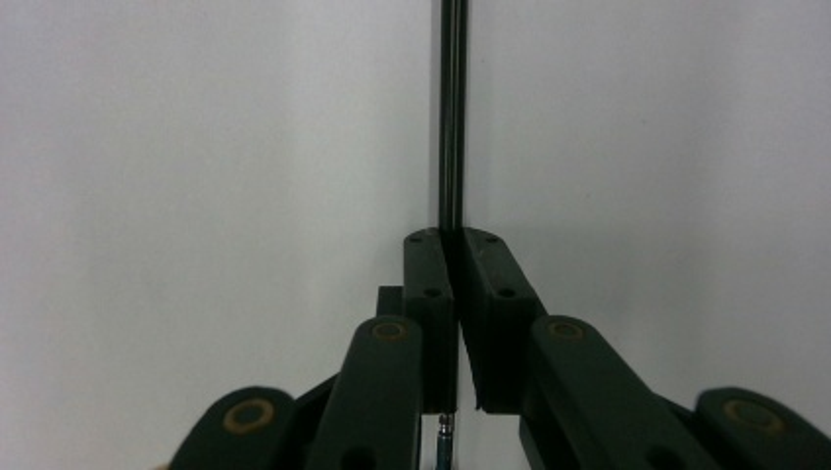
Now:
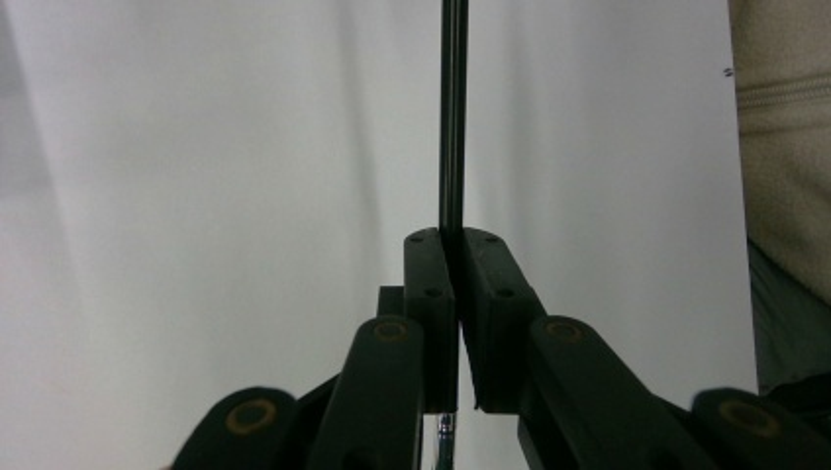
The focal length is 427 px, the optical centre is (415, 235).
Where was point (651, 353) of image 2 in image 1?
[783, 243]
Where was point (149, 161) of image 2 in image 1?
out of view
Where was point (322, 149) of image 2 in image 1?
out of view
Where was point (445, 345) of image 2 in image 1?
on the gripper
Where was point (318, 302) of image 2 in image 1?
[265, 86]
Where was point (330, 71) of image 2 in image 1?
out of view
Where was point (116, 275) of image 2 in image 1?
out of view
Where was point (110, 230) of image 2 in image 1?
out of view
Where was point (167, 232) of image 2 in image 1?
out of view
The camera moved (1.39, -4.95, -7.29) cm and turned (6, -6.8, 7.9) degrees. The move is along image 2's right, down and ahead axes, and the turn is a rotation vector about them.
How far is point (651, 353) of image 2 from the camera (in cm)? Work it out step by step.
Same point in image 1: (783, 243)
Lens distortion: small
With the camera's turn undone = (783, 243) rotated by (-6, 6.8, -7.9) degrees = (883, 231)
Disparity in x = 883 − 651 = 232 px
Pixels from centre = 883 − 415 = 468 px
Depth = (focal length × move right − pixels from centre × move ahead) ÷ disparity = (427 × 1.39 − 468 × (-7.29)) ÷ 232 = (593.53 − (-3411.72)) ÷ 232 = 4005.25 ÷ 232 = 17.3 cm
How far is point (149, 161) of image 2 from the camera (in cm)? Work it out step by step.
Same point in image 1: out of view, so can't triangulate
Depth ≈ 18.3 cm
